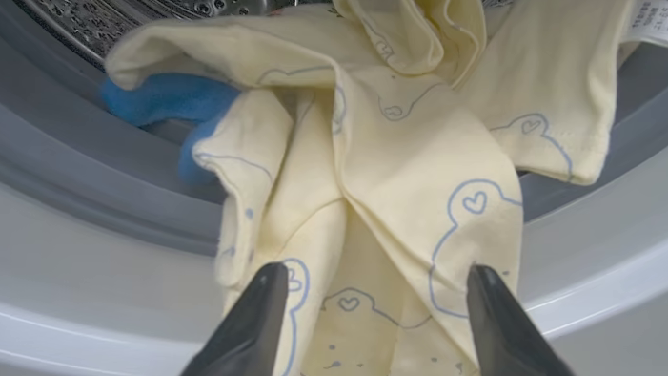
(1) At what distance from the camera does pixel (x=65, y=156) appear (millimetres)? Reply in plain English.
Solution: It's about 160mm away.
(2) Work out how far pixel (x=135, y=248) is from the camera's viewpoint. Use millimetres. Reply in plain English.
Solution: Somewhere near 179mm.
(3) Tell me the distance between the camera and pixel (x=48, y=218). Use millimetres. Reply in plain English.
Solution: Around 165mm.
